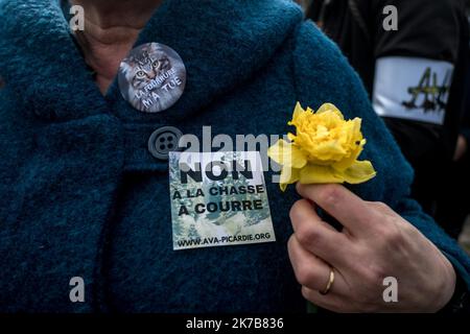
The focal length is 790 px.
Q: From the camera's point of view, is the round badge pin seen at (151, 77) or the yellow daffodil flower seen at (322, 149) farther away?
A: It would be the round badge pin.
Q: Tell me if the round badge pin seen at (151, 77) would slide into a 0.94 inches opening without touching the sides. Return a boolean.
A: false
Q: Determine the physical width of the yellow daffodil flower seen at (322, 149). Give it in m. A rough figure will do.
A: I'd estimate 0.07 metres.
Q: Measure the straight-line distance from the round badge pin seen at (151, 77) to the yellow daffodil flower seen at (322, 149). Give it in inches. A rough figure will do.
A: That's roughly 7 inches.
